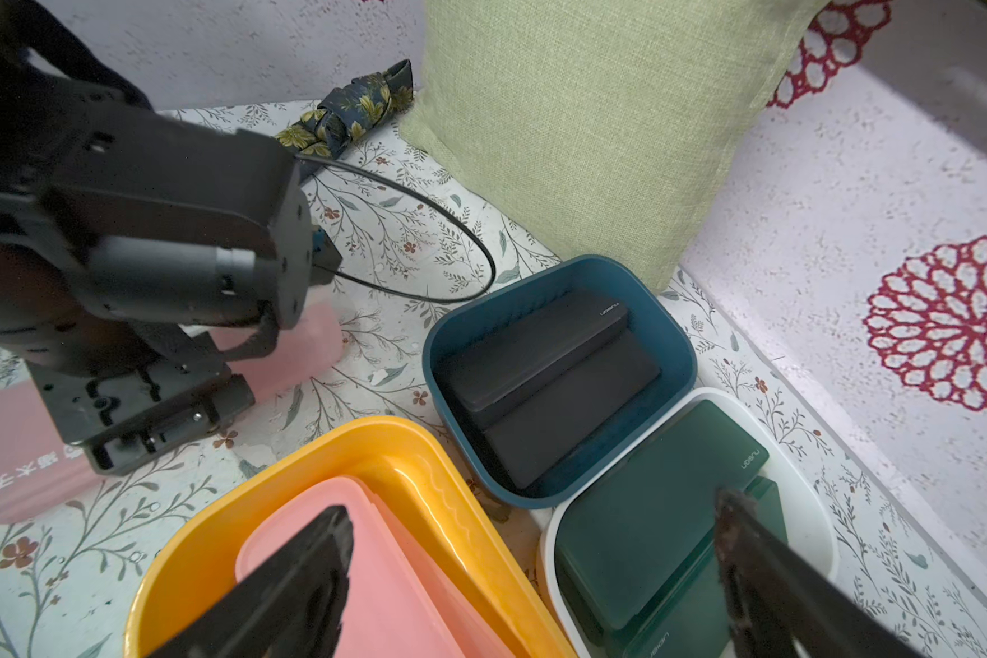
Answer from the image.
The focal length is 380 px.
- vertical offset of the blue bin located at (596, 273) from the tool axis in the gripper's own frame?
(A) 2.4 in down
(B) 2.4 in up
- A
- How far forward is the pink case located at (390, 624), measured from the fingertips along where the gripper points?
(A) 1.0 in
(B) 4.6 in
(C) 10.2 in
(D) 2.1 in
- D
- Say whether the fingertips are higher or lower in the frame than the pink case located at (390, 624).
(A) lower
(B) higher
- B
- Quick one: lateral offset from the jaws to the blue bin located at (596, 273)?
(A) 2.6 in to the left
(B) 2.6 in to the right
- B
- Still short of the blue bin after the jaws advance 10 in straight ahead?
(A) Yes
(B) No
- A
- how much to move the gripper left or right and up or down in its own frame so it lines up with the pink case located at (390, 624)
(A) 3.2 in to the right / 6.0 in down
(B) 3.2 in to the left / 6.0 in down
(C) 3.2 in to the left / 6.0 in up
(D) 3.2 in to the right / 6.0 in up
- B
